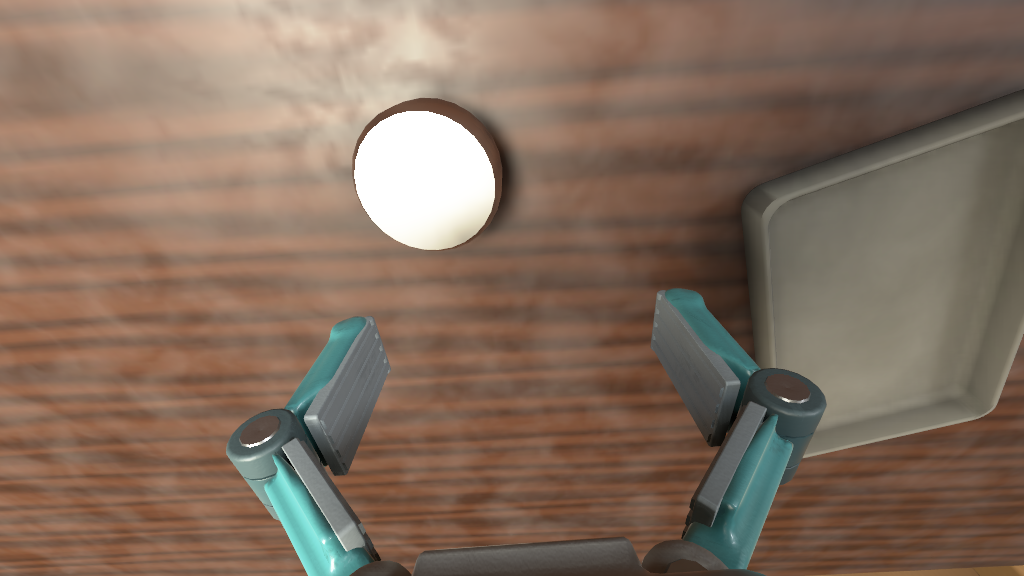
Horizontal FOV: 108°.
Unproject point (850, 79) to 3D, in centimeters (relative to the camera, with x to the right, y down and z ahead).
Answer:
(15.6, -9.6, 17.4)

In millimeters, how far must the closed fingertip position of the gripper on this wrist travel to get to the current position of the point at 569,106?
113

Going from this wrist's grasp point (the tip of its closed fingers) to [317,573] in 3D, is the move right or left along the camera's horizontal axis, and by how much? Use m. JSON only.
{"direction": "left", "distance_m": 0.037}

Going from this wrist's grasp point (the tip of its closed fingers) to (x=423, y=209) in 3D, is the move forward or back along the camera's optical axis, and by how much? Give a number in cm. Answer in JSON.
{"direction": "forward", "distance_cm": 4.4}

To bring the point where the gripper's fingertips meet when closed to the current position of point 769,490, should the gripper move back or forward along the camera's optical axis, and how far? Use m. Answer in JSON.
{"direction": "back", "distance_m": 0.061}

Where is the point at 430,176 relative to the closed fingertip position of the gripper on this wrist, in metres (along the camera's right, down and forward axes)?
(-0.039, -0.066, 0.036)

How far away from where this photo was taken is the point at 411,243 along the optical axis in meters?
0.189

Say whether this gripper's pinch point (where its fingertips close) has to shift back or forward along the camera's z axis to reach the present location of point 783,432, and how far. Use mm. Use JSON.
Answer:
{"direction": "back", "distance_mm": 52}

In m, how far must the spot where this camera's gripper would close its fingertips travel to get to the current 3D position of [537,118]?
0.107

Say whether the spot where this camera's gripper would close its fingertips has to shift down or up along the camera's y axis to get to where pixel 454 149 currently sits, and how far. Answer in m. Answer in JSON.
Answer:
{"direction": "up", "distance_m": 0.076}

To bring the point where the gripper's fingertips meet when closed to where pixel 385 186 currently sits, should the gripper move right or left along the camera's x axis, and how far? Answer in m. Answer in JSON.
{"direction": "left", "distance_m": 0.060}

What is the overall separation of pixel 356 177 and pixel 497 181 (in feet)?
0.210

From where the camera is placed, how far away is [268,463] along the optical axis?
0.085 meters

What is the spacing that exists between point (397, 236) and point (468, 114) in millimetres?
67

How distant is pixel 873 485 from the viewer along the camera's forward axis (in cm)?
34.3

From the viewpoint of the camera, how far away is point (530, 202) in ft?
0.666

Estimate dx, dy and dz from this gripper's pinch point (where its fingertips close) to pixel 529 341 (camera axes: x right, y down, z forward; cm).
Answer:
(1.0, 2.1, 11.7)

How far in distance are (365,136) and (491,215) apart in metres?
0.064

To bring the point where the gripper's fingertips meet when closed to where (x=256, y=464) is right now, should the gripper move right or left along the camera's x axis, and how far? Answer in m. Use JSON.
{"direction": "left", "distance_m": 0.059}

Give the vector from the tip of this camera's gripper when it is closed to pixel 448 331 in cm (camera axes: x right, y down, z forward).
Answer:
(-4.3, 1.3, 11.3)
